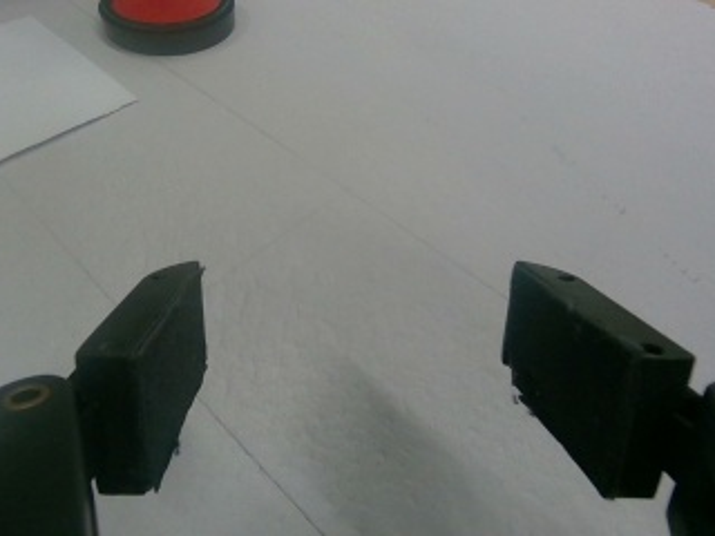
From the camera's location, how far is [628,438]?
0.07m

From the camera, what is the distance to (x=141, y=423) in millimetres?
66

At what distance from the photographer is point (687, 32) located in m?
0.30

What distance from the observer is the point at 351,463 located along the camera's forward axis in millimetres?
125

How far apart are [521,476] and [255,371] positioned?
2.98 inches

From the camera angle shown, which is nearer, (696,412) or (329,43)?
(696,412)

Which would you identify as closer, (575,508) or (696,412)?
(696,412)

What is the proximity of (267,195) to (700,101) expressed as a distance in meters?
0.22

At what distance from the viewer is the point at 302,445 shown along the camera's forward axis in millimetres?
126

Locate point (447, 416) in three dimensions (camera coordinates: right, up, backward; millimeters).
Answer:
(25, -41, -136)

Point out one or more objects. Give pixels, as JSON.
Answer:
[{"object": "disc", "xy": [166, 18]}]

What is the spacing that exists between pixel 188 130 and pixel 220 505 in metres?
0.15

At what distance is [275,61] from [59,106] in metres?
0.10

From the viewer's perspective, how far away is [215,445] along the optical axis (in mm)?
123

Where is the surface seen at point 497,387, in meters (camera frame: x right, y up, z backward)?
(0.040, -0.034, -0.144)

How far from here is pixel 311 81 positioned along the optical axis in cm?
23.1

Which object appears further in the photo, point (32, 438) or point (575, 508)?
point (575, 508)

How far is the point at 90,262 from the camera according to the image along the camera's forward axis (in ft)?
0.50
